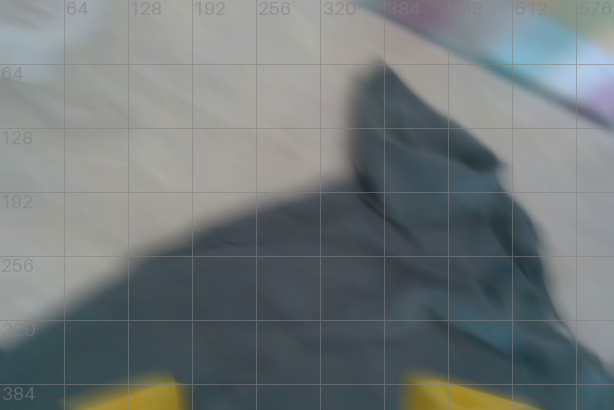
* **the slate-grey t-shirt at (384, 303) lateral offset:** Right: 3.5 inches
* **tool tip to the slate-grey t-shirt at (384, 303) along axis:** 10.5 inches
